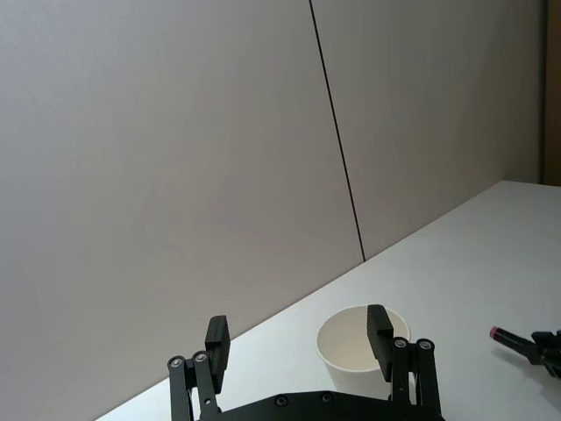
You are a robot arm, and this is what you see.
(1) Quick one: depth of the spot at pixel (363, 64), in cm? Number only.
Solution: 54.5
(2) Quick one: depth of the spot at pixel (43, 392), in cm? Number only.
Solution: 40.5
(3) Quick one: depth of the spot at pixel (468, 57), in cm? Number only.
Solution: 63.1
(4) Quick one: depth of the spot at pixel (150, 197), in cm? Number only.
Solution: 43.1
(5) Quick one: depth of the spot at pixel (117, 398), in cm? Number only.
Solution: 45.2
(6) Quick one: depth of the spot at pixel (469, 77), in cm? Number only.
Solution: 64.3
